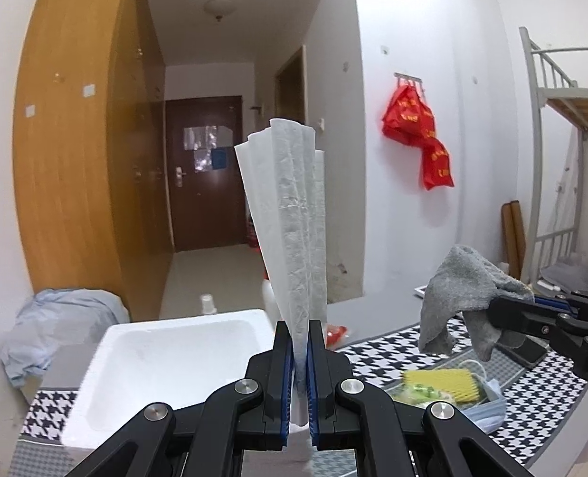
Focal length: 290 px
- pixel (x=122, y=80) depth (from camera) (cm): 128
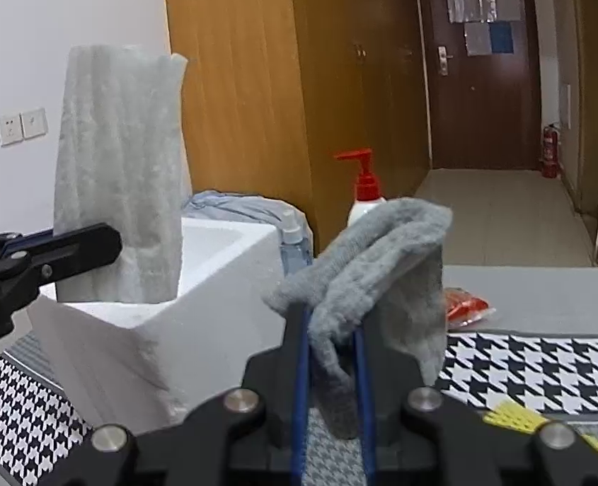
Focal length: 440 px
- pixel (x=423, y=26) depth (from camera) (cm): 340
